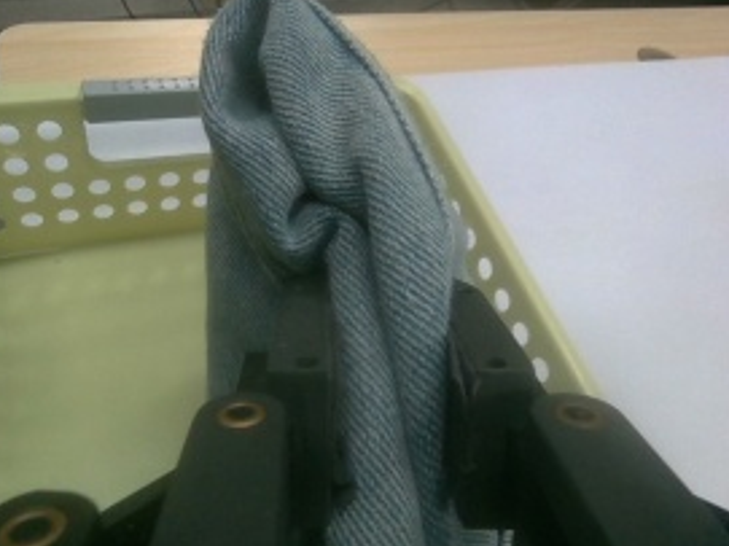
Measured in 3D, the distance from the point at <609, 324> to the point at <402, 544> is 27.8 centimeters.
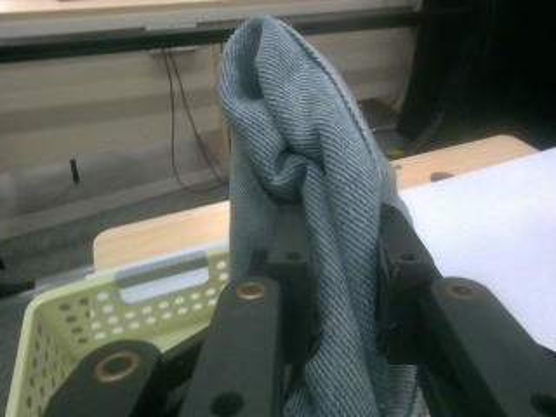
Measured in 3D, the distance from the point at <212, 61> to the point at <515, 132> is 112.7 centimeters.
